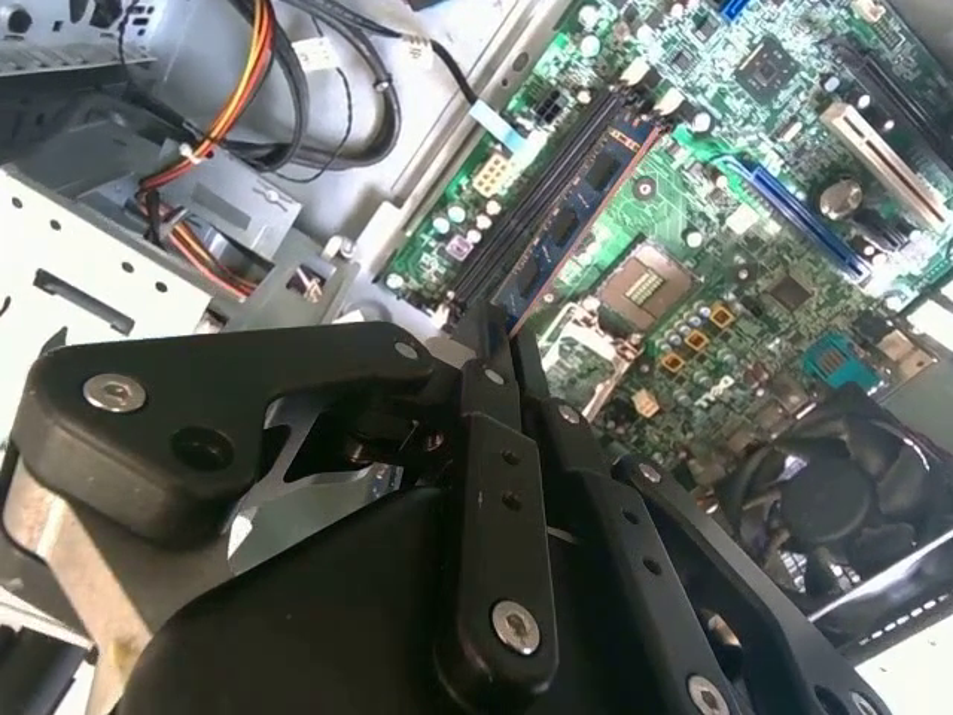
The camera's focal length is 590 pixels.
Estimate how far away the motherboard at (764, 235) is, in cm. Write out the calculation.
Actual size ≈ 25.2 cm
Edges: (531, 70), (927, 351)
Size in pixels = √((927 − 531)² + (351 − 70)²) = 486 px
Distance from the camera = focal length × actual size / size in pixels = 590 × 25.2 / 486 = 30.6 cm
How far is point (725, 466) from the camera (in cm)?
36.3
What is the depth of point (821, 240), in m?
0.298
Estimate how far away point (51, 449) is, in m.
0.063
